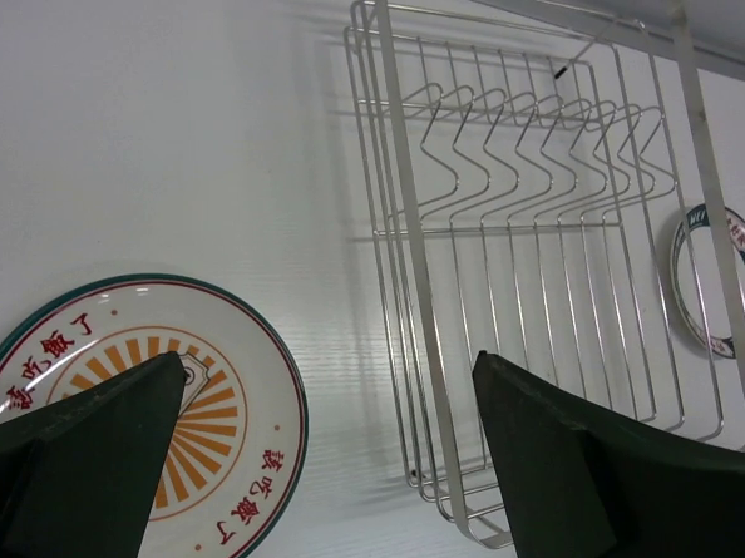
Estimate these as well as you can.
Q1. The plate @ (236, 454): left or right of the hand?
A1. Left

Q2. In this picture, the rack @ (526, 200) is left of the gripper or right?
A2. Right

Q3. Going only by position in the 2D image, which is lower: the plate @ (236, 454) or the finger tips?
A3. The plate @ (236, 454)

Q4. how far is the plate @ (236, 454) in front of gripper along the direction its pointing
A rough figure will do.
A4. 5 cm

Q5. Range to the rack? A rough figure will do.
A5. 48 cm

